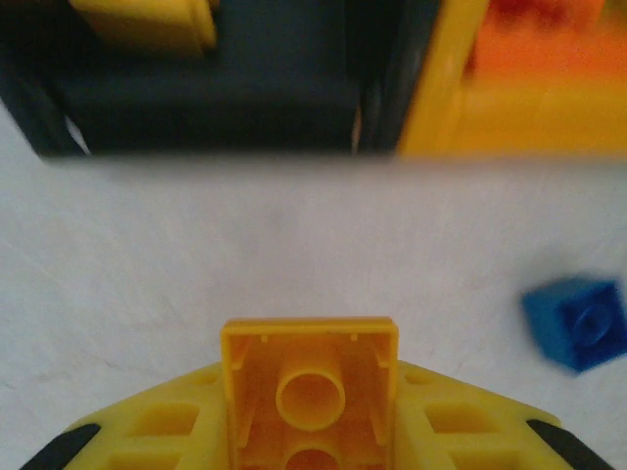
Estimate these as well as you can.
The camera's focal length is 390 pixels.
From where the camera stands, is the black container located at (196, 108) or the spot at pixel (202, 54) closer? The black container located at (196, 108).
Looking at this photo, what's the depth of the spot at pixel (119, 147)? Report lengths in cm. 12.2 cm.
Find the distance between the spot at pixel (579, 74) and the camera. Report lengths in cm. 13.5 cm.
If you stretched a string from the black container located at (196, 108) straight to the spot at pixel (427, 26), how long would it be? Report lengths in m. 0.069 m.
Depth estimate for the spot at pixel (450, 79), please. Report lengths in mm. 113 mm.
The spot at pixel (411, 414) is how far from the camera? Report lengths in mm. 65 mm.
